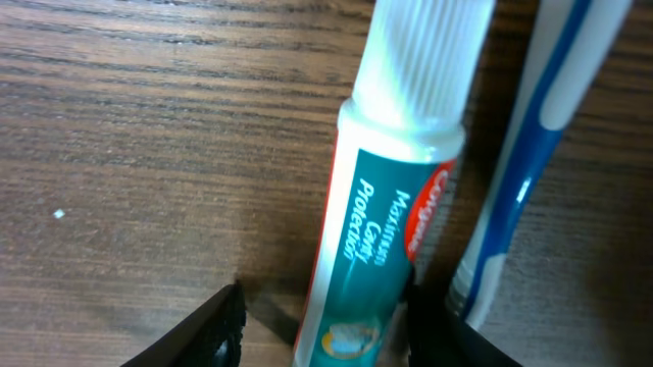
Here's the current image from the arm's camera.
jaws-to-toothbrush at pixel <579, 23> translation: right 4.1 cm, then up 7.2 cm, then back 1.2 cm
